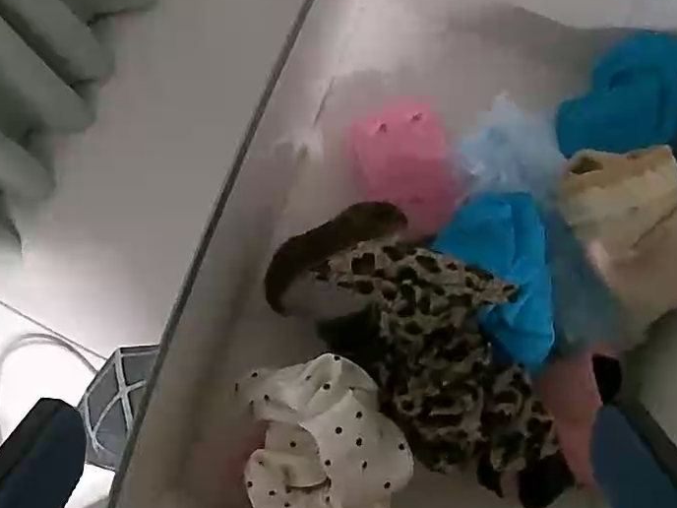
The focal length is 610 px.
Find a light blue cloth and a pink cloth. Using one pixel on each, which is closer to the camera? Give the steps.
Light blue cloth: at (496, 232), depth ≈ 23.1 cm
Pink cloth: at (398, 144), depth ≈ 28.1 cm
Compare the depths: 23.1 < 28.1
Closer to the camera: light blue cloth
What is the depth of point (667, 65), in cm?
24.9
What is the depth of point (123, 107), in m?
0.91
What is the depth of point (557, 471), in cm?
22.7
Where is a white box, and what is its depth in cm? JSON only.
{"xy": [436, 2], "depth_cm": 31.0}
